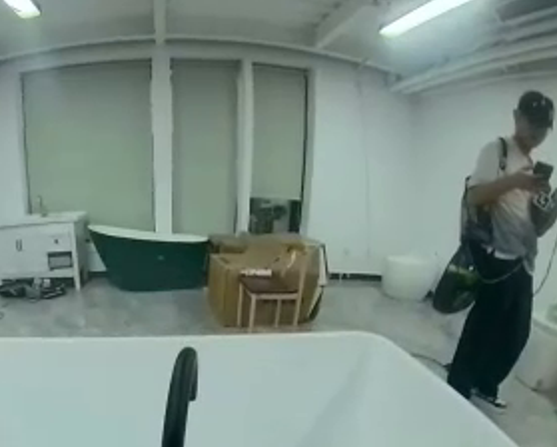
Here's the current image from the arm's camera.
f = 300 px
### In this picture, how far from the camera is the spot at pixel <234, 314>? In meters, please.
2.257

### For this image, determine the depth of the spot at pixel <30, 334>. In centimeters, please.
165.9

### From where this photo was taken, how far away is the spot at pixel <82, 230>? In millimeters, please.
2972

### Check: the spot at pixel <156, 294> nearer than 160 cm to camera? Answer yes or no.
No

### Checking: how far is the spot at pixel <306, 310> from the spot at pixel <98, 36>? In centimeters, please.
351.6

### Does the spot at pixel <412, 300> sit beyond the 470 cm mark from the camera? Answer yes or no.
No

